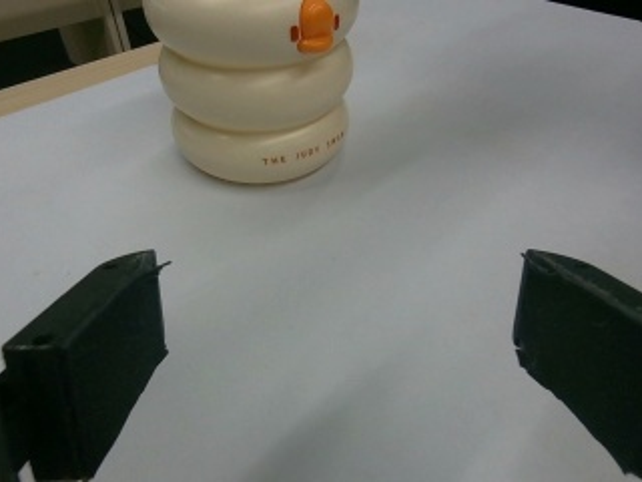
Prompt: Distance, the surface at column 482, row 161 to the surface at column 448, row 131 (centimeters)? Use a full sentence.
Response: Between the surface at column 482, row 161 and the surface at column 448, row 131, the distance is 3.5cm.

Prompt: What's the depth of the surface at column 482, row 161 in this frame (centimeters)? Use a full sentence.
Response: The depth at the surface at column 482, row 161 is 26.9cm.

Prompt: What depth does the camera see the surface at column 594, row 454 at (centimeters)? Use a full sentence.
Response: The surface at column 594, row 454 is at a depth of 15.1cm.

